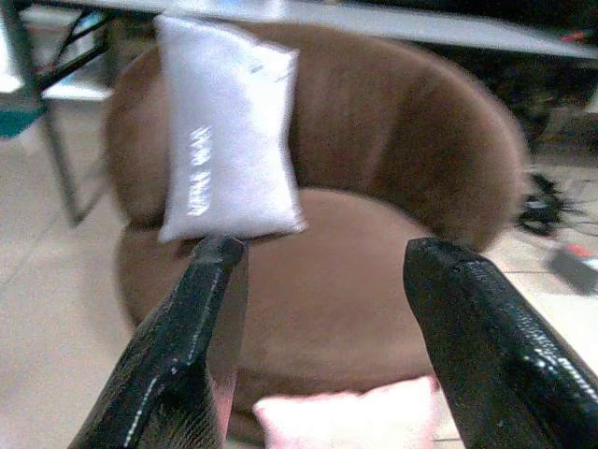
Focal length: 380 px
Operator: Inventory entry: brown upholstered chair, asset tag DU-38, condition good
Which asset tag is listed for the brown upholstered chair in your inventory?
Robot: DU-38
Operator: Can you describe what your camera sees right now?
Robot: I see a rounded brown chair with a silvery-grey packet leaning on its backrest, a pink item at the front between two dark gripper fingers, and a light floor around it.
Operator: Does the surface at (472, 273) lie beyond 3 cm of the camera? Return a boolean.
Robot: true
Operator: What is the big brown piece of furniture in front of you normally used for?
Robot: Sitting on
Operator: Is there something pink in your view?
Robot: Yes, near the bottom.
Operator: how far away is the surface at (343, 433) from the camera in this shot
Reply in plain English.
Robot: Looking through the camera, the surface at (343, 433) is about 49.3 cm away.
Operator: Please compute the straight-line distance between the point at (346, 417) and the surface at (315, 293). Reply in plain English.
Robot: The vector from the point at (346, 417) to the surface at (315, 293) has a length of 17.9 cm.
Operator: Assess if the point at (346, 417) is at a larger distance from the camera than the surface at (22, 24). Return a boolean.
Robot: false
